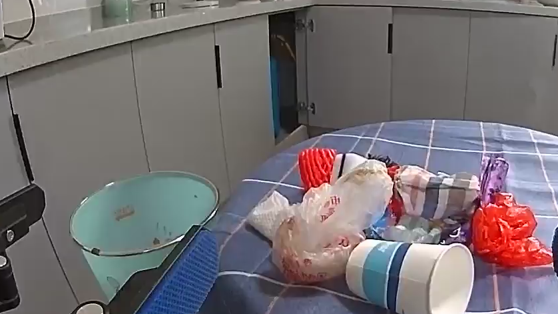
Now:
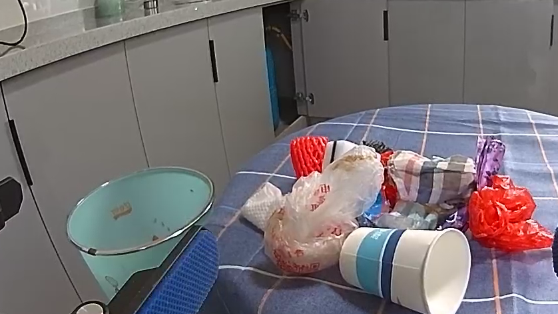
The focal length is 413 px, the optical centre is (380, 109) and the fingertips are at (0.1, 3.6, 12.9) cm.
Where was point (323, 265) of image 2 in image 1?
[329, 275]
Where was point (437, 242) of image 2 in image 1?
[444, 256]
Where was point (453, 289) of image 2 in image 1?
[456, 302]
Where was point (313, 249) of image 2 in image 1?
[321, 259]
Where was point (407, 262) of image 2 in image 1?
[414, 275]
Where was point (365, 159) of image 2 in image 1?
[376, 173]
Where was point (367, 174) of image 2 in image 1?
[377, 188]
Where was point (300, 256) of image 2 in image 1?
[308, 265]
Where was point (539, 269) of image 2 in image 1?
[538, 285]
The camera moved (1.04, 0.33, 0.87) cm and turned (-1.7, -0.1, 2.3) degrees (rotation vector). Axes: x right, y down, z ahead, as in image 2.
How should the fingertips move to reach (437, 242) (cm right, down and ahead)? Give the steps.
In image 1: (444, 256)
Lens distortion: small
Without the rotation = (444, 256) rotated by (1.7, 0.1, -2.3) degrees = (450, 240)
Disparity in x = 450 - 437 = 13 px
Pixels from centre = 450 - 380 = 70 px
Depth = (focal length × move right - pixels from centre × move ahead) / disparity = (413 × 1.04 - 70 × 0.87) / 13 = (429.52 - 60.9) / 13 = 368.62 / 13 = 28.4 cm
Right of the camera ≈ 4.1 cm
Down from the camera ≈ 9.5 cm
Offset = (right, down, depth) - fingertips = (4.1, 9.5, 28.4) - (0.1, 3.6, 12.9) = (4.0, 5.9, 15.5) cm
If I closed now, would that point be between the fingertips? no
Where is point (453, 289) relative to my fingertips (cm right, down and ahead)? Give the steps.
In image 1: (456, 302)
Lens distortion: too large to triangulate
Depth by eye ≈ 28.8 cm
Right of the camera ≈ 5.5 cm
Down from the camera ≈ 13.6 cm
Offset = (right, down, depth) - fingertips = (5.5, 13.6, 28.8) - (0.1, 3.6, 12.9) = (5.4, 10.0, 15.9) cm
If I closed now, would that point be between the fingertips? no
